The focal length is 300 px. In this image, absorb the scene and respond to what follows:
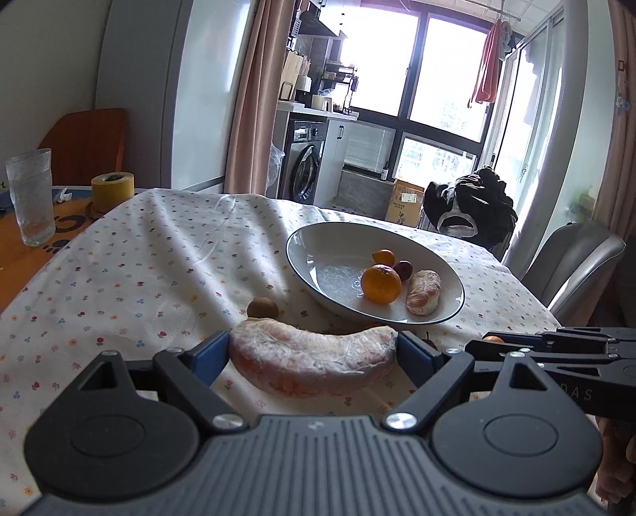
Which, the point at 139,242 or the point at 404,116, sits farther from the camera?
the point at 404,116

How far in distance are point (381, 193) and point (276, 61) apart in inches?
72.51

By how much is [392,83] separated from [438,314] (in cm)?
280.9

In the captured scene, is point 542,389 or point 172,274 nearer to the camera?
point 542,389

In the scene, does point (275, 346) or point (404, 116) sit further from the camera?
point (404, 116)

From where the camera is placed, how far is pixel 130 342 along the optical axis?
0.199 meters

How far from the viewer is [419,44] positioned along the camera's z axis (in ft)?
6.691

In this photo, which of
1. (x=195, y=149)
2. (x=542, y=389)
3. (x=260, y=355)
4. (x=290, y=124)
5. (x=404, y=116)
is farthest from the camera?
(x=404, y=116)

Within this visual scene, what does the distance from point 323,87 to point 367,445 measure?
303.2 centimetres

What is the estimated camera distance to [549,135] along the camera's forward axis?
916 mm

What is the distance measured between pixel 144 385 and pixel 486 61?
243.8cm

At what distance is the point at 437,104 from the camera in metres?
2.272

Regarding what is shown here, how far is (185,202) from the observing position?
47.2 centimetres

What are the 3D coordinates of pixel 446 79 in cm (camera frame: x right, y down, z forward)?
(119.3, -169.1, 210.8)

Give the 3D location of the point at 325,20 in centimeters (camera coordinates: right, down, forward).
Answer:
(7.3, -172.7, 155.2)

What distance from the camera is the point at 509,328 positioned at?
1.037ft

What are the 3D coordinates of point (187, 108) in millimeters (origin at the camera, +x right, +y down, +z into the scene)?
(-424, -522, 821)

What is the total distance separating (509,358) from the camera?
8.2cm

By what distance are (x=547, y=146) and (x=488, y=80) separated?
96.3cm

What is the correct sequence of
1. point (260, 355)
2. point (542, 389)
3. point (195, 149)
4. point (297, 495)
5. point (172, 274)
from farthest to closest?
point (195, 149) → point (172, 274) → point (260, 355) → point (542, 389) → point (297, 495)

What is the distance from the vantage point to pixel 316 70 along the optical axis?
2.420m

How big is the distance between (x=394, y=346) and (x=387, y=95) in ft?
9.605

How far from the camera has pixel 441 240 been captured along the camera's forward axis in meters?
0.539
